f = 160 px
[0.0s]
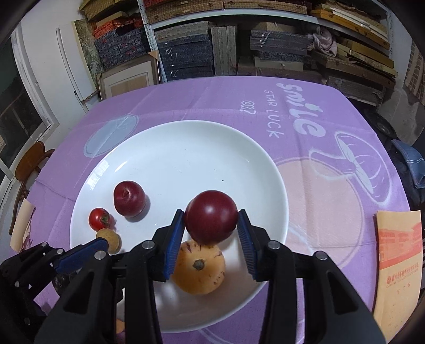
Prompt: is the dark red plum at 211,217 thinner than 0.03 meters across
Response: No

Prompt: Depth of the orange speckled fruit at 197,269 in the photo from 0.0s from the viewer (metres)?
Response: 0.105

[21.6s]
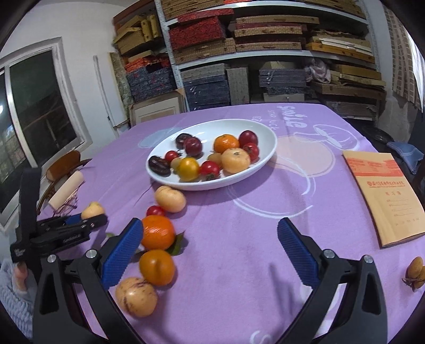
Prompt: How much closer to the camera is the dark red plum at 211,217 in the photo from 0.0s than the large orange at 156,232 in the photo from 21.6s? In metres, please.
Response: 0.059

